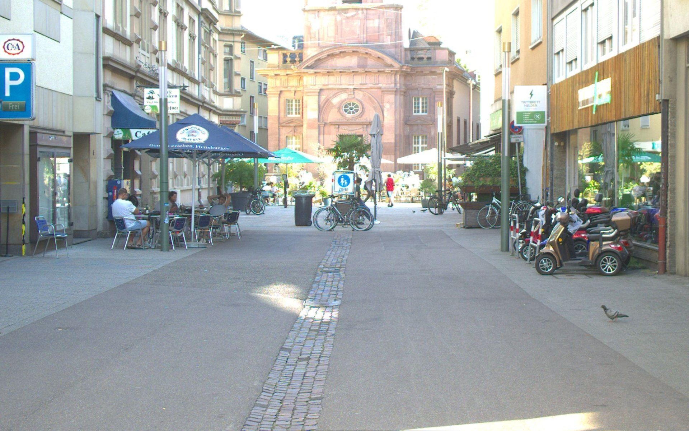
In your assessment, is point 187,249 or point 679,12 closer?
point 679,12

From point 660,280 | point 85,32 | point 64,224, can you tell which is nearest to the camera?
point 660,280

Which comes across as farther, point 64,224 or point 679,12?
point 64,224

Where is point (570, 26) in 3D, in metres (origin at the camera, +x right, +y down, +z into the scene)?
(5.60, -4.50, 30.23)

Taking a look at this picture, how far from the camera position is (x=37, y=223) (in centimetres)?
2410

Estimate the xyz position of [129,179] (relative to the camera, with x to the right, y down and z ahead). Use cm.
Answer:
(-574, -86, 3313)

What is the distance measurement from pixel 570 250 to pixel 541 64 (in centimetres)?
1650

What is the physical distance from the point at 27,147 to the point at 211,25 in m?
26.8

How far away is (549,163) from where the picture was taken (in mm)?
36846

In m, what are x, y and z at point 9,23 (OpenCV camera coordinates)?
(-6.00, -3.36, 22.18)

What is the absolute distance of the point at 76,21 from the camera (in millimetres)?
27321

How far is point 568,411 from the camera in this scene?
851cm

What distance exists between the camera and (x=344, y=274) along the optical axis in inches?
830

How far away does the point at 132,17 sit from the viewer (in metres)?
33.6

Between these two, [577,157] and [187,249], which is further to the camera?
[577,157]

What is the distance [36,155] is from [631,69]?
451 inches

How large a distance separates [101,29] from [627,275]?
46.7 ft

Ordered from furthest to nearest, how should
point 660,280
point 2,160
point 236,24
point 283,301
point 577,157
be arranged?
point 236,24 > point 577,157 > point 2,160 > point 660,280 > point 283,301

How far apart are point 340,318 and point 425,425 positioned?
23.4 ft

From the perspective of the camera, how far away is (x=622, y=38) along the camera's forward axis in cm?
2417

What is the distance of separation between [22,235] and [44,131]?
6.87 ft

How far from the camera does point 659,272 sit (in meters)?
20.2

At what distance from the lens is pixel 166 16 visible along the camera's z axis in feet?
127
